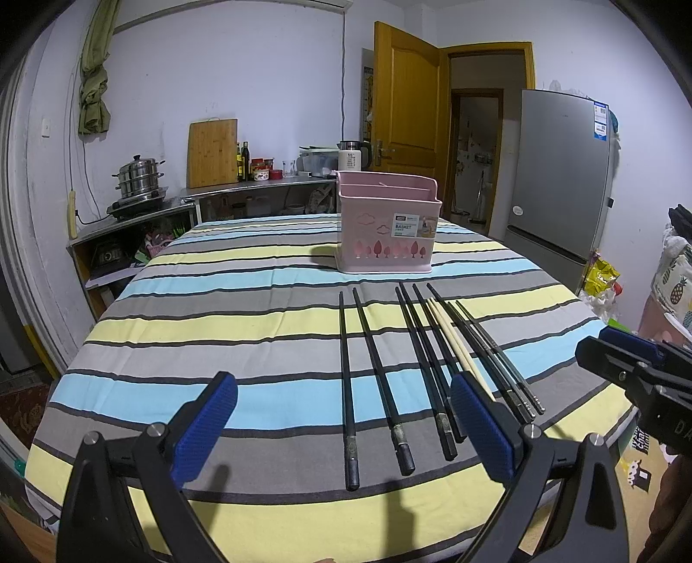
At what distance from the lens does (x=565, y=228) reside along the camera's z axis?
0.879m

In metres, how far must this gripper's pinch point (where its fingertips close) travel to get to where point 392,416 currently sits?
0.081

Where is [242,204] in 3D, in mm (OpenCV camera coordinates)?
(-629, -590, 1533)

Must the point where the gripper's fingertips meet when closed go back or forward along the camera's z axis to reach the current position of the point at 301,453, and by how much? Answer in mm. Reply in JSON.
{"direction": "forward", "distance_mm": 21}

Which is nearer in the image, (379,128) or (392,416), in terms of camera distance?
(392,416)

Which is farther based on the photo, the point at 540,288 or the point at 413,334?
the point at 540,288

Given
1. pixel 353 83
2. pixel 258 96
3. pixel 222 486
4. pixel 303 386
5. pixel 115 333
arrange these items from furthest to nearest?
pixel 353 83, pixel 258 96, pixel 115 333, pixel 303 386, pixel 222 486

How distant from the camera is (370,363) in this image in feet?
0.748

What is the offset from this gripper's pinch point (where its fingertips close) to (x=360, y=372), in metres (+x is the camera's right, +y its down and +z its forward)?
(0.016, 0.028, 0.088)

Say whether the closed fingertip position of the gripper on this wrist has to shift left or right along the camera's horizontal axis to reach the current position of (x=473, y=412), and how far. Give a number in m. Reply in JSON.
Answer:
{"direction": "right", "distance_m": 0.049}

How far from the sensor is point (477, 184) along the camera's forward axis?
3.597 metres

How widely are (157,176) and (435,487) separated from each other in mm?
1579

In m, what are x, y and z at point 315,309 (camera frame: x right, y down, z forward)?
(-0.029, 0.014, 0.297)

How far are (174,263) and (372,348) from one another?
372mm

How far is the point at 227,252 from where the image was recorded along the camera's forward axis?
1.444 ft

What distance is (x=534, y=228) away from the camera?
1027 mm

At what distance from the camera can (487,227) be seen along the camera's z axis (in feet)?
9.670

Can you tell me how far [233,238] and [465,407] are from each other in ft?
1.673

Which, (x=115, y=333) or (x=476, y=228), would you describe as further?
(x=476, y=228)

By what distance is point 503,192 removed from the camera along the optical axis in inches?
100.47

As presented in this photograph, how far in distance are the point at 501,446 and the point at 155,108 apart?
76.14 inches

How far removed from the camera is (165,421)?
0.515 feet

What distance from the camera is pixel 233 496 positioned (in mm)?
118

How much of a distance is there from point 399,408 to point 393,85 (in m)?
1.985

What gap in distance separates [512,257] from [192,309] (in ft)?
1.808

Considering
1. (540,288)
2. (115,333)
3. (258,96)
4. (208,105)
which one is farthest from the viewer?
(258,96)

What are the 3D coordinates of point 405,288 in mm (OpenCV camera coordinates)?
(82, -12, 342)
